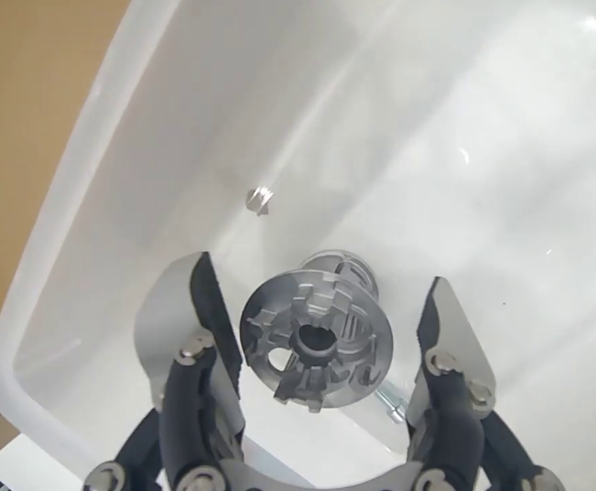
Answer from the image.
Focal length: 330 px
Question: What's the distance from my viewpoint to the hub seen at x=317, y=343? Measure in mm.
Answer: 122 mm.

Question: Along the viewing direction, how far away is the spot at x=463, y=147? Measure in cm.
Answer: I'd estimate 15.4 cm.

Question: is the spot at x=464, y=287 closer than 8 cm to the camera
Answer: No.

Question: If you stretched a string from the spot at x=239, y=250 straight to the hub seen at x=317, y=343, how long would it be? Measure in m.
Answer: Best guess: 0.087 m.

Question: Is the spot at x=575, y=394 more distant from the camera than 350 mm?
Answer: No.

